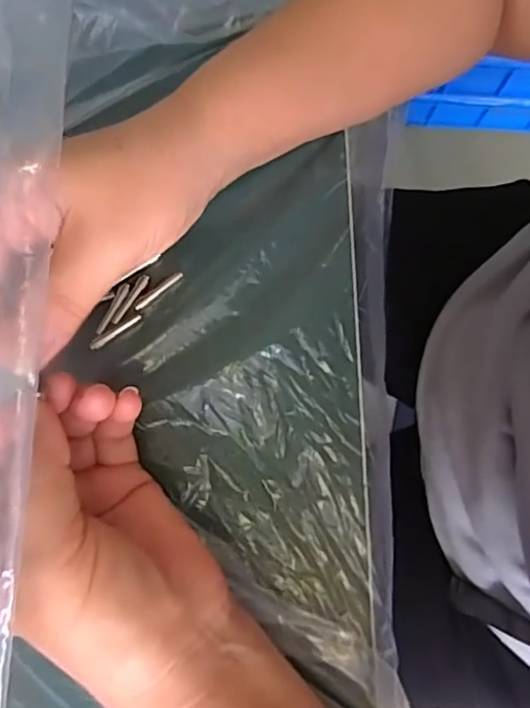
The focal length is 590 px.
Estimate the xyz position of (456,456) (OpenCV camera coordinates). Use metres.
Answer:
(0.126, 0.064, 0.429)

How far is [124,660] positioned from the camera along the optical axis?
0.690 feet

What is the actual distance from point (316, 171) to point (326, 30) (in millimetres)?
70

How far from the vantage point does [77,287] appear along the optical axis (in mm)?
211

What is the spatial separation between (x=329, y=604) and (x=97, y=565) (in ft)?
0.376

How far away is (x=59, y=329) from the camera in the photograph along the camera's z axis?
21.6 cm

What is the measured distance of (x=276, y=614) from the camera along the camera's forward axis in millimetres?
268

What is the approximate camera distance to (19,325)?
211mm

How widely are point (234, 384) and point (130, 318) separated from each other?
2.47 inches

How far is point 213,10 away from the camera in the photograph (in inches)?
11.51

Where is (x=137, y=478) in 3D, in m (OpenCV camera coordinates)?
(-0.059, 0.051, 0.267)

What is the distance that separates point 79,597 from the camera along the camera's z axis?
0.668ft

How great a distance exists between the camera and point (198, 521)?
28.3 centimetres

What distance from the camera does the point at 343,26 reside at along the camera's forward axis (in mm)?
273

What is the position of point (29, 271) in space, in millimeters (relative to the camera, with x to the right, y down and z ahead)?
(-88, -32, 207)
